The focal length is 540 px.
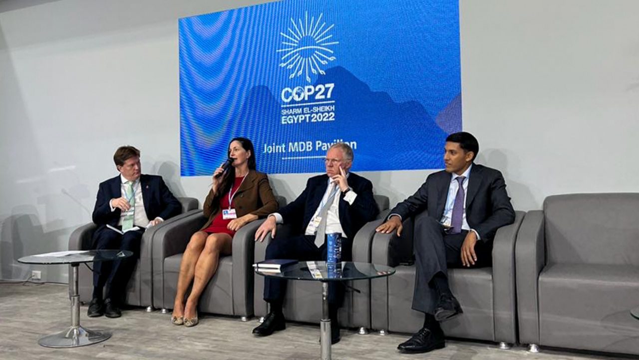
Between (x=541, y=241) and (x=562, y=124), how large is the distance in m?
0.96

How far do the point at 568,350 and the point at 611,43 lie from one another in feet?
6.82

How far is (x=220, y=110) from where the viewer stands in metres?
4.98

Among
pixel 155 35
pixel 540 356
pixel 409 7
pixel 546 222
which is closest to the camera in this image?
pixel 540 356

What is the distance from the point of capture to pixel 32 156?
5.85 meters

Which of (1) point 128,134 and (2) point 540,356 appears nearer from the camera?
(2) point 540,356

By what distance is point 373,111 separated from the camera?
4.38m

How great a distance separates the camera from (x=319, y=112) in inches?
180

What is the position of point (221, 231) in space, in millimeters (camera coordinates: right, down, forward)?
(-756, 396, 4211)

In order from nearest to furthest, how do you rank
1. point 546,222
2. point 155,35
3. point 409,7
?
point 546,222 → point 409,7 → point 155,35

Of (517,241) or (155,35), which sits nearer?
(517,241)

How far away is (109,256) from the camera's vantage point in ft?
11.0

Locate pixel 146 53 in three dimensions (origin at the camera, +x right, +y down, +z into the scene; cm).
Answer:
(-169, -123, 529)

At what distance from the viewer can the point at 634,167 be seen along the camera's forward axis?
3.66 m

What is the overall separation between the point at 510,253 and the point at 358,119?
1.77 meters

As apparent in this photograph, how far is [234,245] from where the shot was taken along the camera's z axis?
3.86 meters

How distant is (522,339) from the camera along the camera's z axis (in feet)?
10.2

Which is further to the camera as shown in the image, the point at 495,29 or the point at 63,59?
the point at 63,59

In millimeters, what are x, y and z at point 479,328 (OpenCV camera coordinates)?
(939, 869, 3193)

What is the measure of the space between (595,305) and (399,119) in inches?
77.8

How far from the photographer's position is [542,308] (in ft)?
10.0

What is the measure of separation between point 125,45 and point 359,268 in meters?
3.83

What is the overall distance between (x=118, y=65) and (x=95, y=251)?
2.41 meters
